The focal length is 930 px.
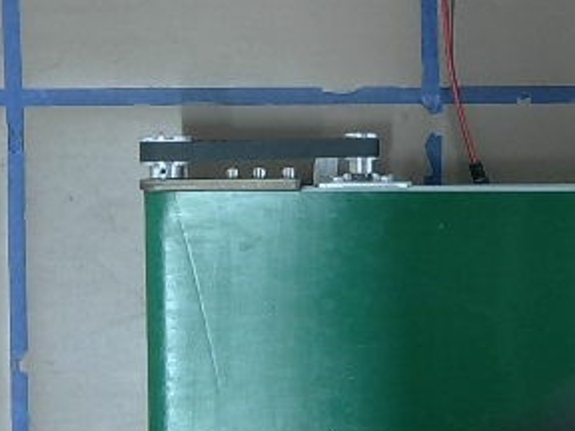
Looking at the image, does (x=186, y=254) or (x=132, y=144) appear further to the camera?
(x=132, y=144)

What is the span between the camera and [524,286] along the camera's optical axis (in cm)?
46.0

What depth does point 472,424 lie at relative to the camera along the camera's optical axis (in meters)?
0.468

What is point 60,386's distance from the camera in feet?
1.808

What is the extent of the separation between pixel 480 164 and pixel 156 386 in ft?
0.704

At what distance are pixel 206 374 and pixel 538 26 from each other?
26.4 cm

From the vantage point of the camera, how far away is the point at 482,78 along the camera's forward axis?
52.0 cm

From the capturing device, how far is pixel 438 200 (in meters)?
0.457

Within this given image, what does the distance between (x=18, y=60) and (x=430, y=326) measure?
275 millimetres

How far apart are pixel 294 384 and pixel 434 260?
93mm

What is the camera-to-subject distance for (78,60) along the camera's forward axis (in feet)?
1.741

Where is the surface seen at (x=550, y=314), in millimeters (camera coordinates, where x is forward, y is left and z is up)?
(460, -131, -49)

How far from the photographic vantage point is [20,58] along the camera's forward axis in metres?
0.532

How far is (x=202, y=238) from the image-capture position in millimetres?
464

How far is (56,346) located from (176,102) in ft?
0.517

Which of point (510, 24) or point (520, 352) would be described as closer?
point (520, 352)

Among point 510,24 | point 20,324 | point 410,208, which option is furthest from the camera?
point 20,324

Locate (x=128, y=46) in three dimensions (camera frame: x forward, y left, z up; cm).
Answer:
(52.8, 9.0, 9.6)

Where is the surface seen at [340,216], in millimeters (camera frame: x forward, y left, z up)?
(460, -26, 0)

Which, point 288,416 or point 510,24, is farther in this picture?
point 510,24

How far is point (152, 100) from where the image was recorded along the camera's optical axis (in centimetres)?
53.1

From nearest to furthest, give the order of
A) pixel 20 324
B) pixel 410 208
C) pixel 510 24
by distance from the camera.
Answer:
pixel 410 208, pixel 510 24, pixel 20 324

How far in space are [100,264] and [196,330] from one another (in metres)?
0.101
